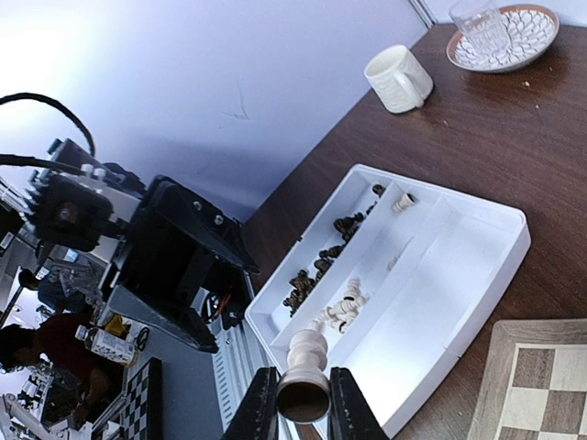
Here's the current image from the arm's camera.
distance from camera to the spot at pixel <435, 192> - 0.316 metres
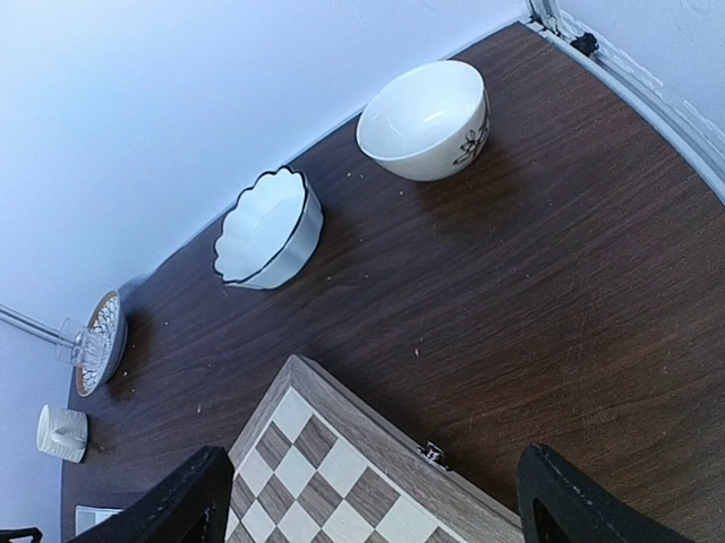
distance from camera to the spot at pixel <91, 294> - 0.662 metres
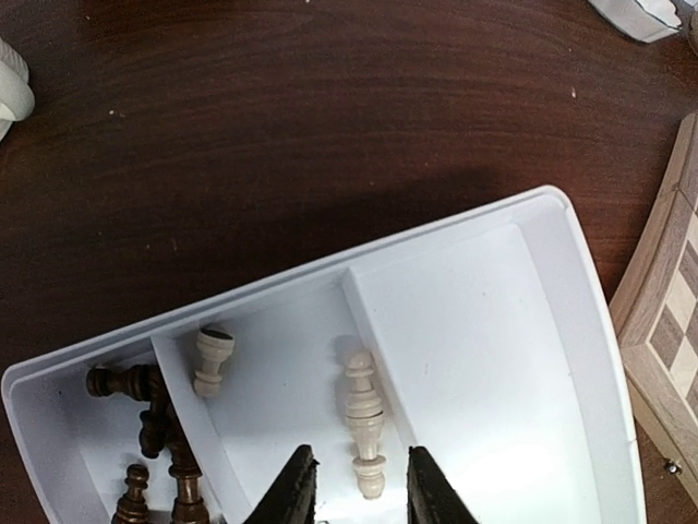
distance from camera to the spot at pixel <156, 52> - 0.176 metres
